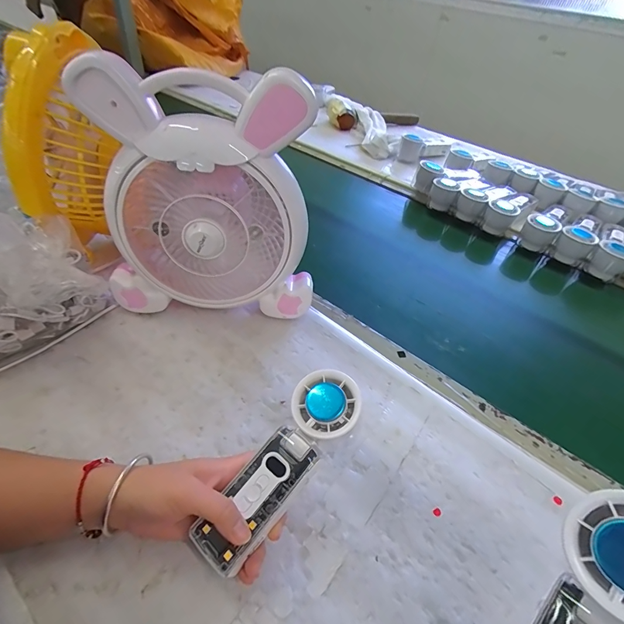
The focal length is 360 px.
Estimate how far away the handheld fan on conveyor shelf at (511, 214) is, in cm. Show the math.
Opposite edges: (482, 230), (531, 195)
Real size ≈ 12.2 cm
Apparent size = √((531 − 482)² + (230 − 195)²) = 60 px
Distance from the camera = focal length × real size ÷ apparent size = 360 × 12.2 ÷ 60 = 73.2 cm
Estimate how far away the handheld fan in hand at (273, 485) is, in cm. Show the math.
Opposite edges: (349, 376), (205, 558)
Real size ≈ 18.6 cm
Apparent size = √((349 − 205)² + (558 − 376)²) = 232 px
Distance from the camera = focal length × real size ÷ apparent size = 360 × 18.6 ÷ 232 = 28.9 cm
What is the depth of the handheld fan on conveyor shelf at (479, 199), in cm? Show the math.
Opposite edges: (460, 192), (513, 193)
Real size ≈ 11.1 cm
Apparent size = √((513 − 460)² + (193 − 192)²) = 53 px
Distance from the camera = focal length × real size ÷ apparent size = 360 × 11.1 ÷ 53 = 75.4 cm
